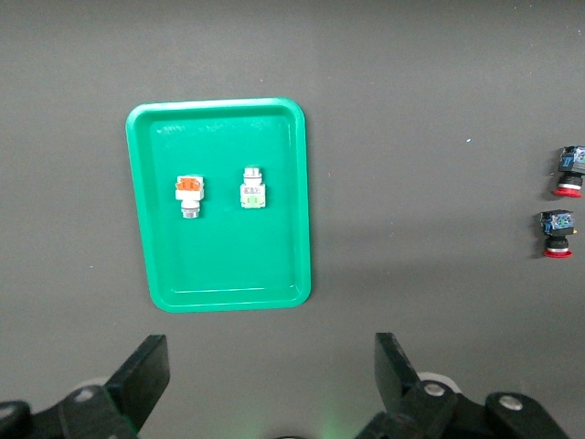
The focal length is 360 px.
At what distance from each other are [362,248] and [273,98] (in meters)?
0.28

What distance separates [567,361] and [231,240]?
0.66 metres

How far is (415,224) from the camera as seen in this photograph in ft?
1.94

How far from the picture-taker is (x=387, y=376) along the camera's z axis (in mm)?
131

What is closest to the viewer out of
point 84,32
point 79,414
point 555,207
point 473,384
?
point 79,414

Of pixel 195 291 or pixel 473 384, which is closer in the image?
pixel 195 291

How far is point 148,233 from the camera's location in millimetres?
559

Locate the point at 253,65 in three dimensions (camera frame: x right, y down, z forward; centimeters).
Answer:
(-6.3, -23.7, 53.0)

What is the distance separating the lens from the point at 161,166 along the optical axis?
56.1cm

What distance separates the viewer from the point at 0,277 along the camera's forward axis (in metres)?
0.60

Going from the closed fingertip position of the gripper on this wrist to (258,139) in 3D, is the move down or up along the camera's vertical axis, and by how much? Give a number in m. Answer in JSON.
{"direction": "up", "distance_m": 0.193}

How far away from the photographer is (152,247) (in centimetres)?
56.4

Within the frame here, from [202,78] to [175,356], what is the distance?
1.571 feet

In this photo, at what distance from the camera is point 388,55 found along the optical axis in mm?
530

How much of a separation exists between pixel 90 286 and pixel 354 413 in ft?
1.75

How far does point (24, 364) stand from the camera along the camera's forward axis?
0.64 m

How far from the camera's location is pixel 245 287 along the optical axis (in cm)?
60.9

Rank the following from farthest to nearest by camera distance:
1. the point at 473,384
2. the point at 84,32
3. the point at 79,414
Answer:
the point at 473,384 → the point at 84,32 → the point at 79,414

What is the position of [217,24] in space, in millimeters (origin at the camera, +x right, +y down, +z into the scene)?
(-115, -293, 517)

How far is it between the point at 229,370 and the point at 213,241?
24.7cm

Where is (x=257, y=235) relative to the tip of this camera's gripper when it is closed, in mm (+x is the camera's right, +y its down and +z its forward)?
(-53, -42, 425)

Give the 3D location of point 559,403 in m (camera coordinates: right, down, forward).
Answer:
(0.507, 0.345, 0.674)

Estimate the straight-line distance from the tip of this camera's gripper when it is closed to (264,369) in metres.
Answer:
0.53

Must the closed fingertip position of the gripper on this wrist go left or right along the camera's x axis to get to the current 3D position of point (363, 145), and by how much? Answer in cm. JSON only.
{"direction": "right", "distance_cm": 11.8}

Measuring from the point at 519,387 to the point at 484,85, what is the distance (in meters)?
0.55

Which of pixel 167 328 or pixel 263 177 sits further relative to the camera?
pixel 167 328

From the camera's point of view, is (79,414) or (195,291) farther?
(195,291)
